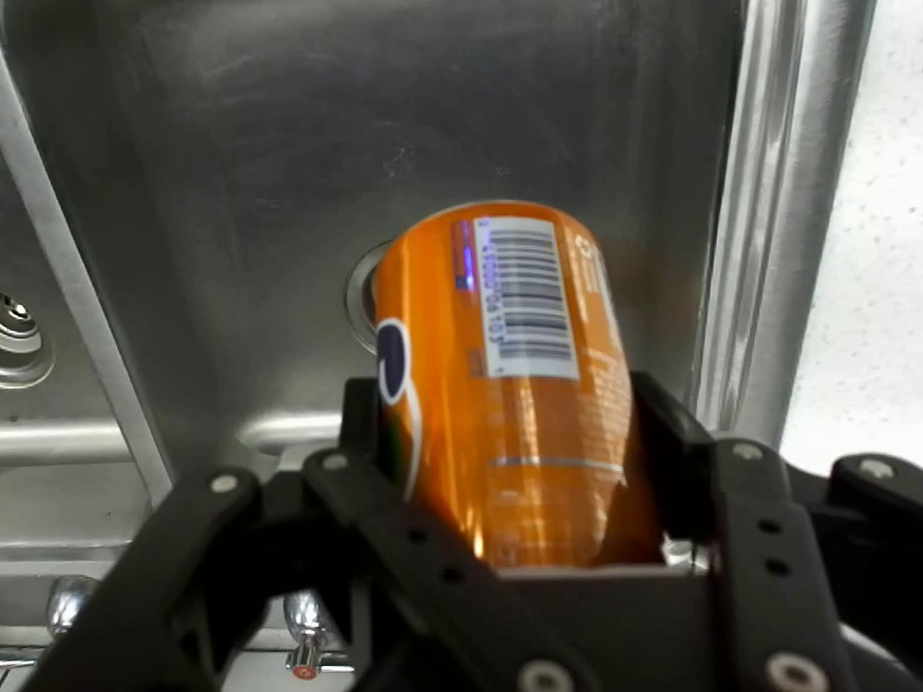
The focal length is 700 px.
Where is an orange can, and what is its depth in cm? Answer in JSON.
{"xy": [506, 392], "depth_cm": 13.4}
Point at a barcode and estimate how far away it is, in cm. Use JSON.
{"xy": [528, 328], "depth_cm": 14.0}
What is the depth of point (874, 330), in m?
0.385
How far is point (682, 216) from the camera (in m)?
0.415
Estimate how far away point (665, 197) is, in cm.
43.8
